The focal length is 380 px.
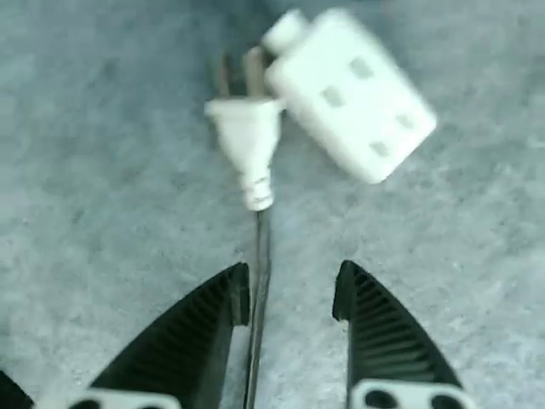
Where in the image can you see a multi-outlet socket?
(349, 95)

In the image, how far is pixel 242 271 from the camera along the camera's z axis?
0.393 ft

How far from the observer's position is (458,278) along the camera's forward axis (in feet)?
0.527

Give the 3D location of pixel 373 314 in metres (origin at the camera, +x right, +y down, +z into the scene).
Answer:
(0.024, 0.029, 0.102)

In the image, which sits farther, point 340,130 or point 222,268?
point 222,268

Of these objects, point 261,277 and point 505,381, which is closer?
point 261,277

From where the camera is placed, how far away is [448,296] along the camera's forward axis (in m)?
0.164

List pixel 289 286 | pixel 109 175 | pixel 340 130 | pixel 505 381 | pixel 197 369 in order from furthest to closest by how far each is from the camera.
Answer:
pixel 505 381
pixel 289 286
pixel 109 175
pixel 340 130
pixel 197 369

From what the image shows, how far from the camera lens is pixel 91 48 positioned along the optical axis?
126 millimetres

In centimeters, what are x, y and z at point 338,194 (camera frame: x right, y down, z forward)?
(2.1, -0.4, 14.6)

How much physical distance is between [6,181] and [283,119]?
0.104 meters

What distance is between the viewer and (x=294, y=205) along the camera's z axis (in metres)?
0.148

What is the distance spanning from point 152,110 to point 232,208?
4.5 cm

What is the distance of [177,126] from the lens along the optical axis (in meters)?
0.136

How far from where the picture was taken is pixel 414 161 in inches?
5.56

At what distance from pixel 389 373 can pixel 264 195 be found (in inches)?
3.04

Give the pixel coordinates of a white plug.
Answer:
(247,136)

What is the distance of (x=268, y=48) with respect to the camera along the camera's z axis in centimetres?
11.6

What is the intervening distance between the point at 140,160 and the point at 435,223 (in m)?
0.115

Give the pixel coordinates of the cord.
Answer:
[258, 247]
